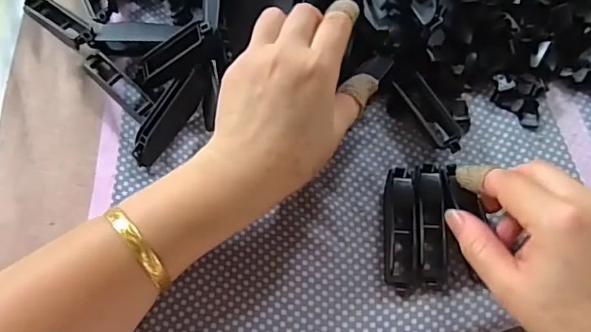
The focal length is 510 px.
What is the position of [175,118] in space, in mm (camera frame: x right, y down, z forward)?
(-79, -31, 336)

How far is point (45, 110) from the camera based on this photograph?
0.356 m

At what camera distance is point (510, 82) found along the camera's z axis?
35.0cm

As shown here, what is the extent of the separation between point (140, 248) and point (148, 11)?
21.4 centimetres

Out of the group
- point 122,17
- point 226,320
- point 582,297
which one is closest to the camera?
point 582,297

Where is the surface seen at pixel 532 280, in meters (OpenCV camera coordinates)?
(0.112, 0.054, 0.244)

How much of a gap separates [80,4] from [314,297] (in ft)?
0.909

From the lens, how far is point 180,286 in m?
0.305

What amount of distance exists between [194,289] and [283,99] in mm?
125

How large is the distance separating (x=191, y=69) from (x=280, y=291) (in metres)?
0.151

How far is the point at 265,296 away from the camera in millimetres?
303

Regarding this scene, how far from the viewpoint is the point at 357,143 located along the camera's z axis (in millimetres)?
345

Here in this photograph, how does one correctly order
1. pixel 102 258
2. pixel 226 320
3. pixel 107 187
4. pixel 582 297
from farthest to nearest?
pixel 107 187 → pixel 226 320 → pixel 102 258 → pixel 582 297

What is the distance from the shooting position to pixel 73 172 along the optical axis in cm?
33.7

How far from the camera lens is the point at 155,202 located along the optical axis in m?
0.273

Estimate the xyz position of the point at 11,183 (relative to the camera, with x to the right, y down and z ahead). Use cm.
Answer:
(-18.5, 1.2, 33.4)

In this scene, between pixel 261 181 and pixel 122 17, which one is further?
pixel 122 17

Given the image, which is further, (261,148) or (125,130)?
(125,130)

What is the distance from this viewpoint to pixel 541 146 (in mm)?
340

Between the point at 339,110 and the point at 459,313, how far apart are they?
0.137m

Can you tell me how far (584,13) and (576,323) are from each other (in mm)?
226

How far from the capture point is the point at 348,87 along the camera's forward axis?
0.317m

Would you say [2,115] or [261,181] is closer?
[261,181]
